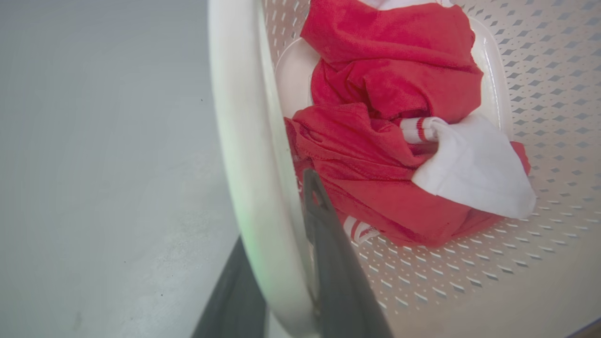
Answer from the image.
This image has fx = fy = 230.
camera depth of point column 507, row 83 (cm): 25.7
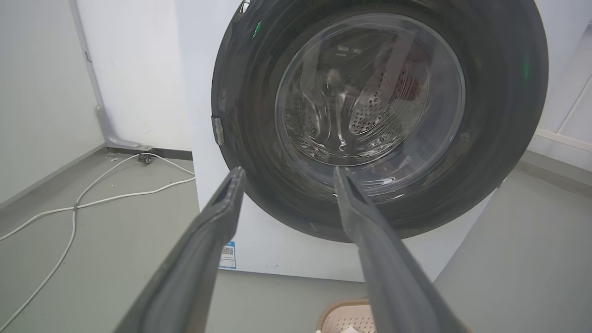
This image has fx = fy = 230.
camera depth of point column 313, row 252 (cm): 57.3
